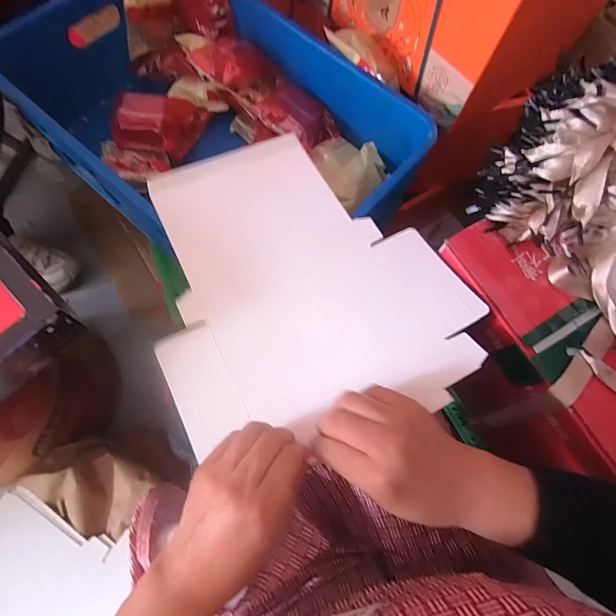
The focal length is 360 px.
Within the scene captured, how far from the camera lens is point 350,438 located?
0.25 metres

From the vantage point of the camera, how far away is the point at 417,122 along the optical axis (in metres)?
0.47

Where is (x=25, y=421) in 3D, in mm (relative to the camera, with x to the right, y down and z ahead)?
(-376, 150, 473)

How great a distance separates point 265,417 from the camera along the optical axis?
322 millimetres

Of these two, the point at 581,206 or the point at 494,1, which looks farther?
the point at 494,1

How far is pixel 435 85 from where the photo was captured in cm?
48.6

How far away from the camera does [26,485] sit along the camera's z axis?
0.52m

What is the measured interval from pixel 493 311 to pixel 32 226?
3.208ft

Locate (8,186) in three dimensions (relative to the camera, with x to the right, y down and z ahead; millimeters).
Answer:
(-728, -295, 867)

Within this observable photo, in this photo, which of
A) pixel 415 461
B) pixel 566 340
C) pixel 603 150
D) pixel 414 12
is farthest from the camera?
pixel 414 12

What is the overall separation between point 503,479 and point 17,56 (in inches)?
29.34

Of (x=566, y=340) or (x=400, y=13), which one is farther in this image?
(x=400, y=13)

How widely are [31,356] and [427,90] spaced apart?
568mm

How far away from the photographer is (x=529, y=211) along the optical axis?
1.157ft

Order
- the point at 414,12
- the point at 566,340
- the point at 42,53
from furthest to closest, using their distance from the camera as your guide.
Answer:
the point at 42,53
the point at 414,12
the point at 566,340

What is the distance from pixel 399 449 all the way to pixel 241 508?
0.349 feet

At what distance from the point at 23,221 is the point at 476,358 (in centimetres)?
99.7

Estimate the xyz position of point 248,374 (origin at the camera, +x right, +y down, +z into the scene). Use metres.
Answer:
(-0.056, 0.063, 0.338)

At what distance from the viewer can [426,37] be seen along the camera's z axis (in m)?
0.46

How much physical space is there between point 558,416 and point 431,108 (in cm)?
43.1

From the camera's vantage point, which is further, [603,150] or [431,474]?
[603,150]

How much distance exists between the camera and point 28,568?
509 mm

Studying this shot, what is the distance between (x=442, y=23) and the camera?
16.94 inches
